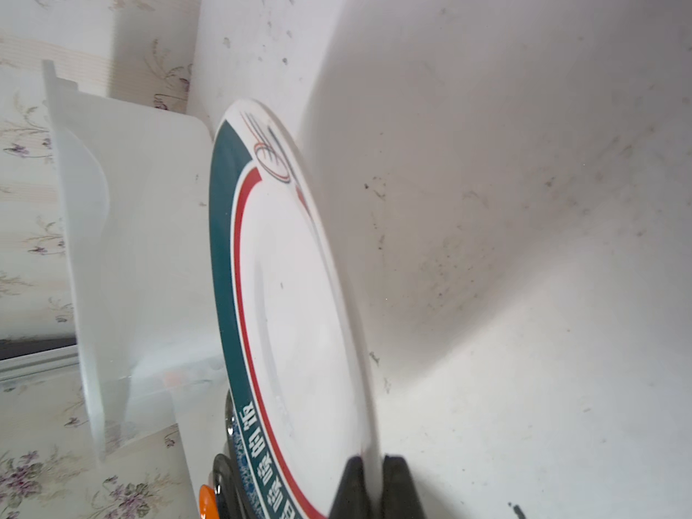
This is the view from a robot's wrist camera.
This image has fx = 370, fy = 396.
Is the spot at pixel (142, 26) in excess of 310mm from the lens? yes
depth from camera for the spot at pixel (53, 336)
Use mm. 897
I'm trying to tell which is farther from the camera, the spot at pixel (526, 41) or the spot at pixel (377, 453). spot at pixel (526, 41)
